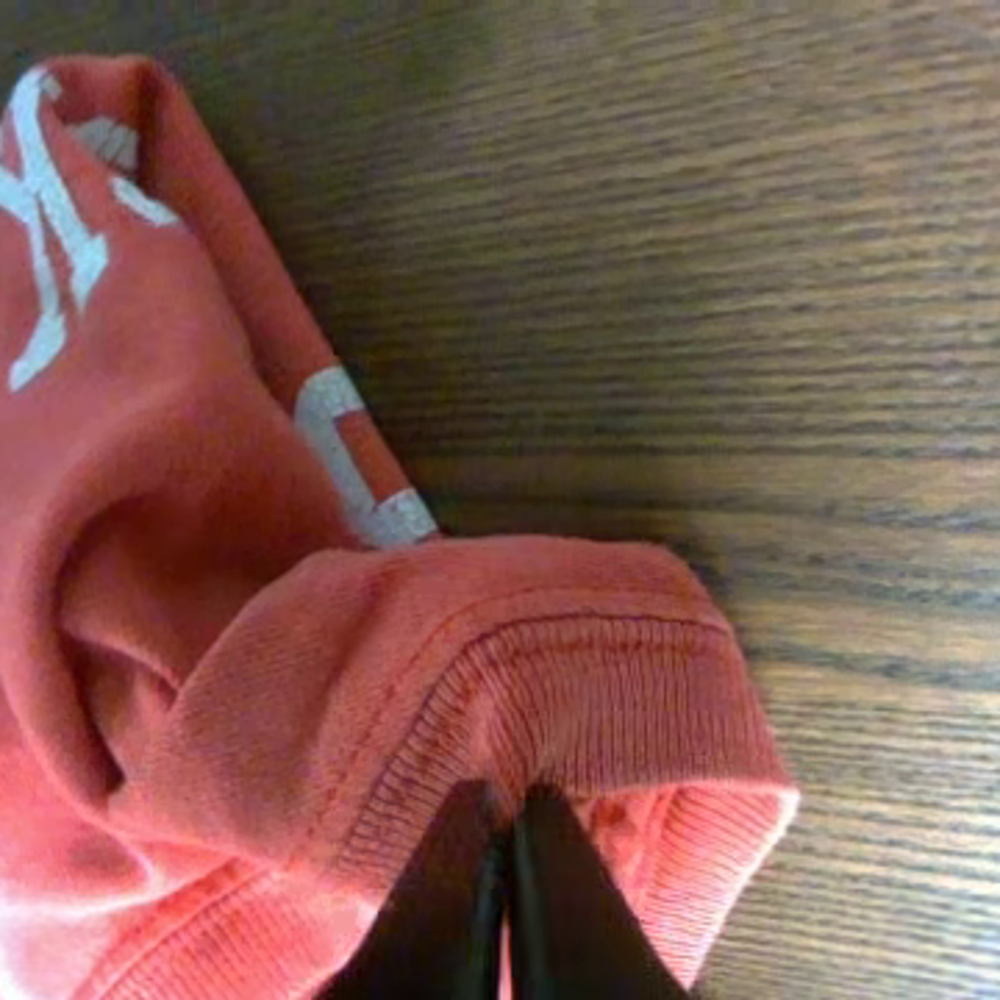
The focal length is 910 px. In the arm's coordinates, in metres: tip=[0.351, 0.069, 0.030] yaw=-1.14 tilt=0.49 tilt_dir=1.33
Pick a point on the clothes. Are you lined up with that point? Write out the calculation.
Clothes: pixel (151, 529)
Going straight down, the gripper lands at: (611, 704)
Gap right in the picture ≈ -0.047 m
Gap up in the picture ≈ 0.028 m
Picture right, in the arm's axes = (cos(yaw), sin(yaw)) = (cos(-1.14), sin(-1.14)) = (0.418, -0.909)
Picture up, in the arm's axes = (-sin(yaw), cos(yaw)) = (0.909, 0.418)
Move = gap right · picture right + gap up · picture up = -0.047 · (0.418, -0.909) + 0.028 · (0.909, 0.418) = (0.006, 0.054) m
Goal = tip + move = (0.351, 0.069) + (0.006, 0.054) = (0.357, 0.123) m
Distance to move = √(0.006² + 0.054²) = 0.054 m
Lined up (within 0.02 m)? 0.054 ≥ 0.02, so no
